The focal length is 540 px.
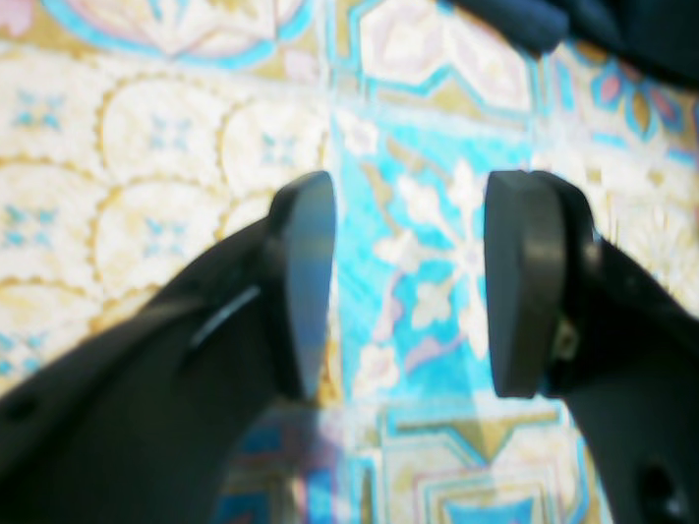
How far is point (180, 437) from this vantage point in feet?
0.253

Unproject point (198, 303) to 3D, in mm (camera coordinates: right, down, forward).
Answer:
(-21, 6, 81)

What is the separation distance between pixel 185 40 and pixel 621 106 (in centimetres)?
16.0

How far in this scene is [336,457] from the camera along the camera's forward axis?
0.148 meters

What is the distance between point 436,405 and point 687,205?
0.137 meters

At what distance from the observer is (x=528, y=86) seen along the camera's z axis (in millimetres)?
185

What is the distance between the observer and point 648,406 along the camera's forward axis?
7.0 cm

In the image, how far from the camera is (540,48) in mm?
186

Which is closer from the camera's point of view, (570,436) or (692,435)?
(692,435)

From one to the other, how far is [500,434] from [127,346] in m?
0.124

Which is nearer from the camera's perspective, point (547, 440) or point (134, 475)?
point (134, 475)

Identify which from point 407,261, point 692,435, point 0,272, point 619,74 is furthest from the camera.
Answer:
point 619,74

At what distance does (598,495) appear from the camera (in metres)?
0.168

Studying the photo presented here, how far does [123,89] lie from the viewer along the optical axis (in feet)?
0.485

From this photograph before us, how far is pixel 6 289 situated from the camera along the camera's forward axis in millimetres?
137

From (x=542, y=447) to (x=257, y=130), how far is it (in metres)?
0.131

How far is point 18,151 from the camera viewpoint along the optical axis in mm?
140

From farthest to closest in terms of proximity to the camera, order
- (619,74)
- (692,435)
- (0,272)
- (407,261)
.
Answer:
(619,74)
(407,261)
(0,272)
(692,435)

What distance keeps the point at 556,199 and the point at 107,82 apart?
0.120 meters

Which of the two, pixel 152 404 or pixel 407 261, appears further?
pixel 407 261

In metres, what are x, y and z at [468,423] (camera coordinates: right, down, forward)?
(0.036, 0.048, 0.159)

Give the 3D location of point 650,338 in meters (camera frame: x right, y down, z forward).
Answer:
(0.041, 0.011, 0.069)

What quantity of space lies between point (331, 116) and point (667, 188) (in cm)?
13.9
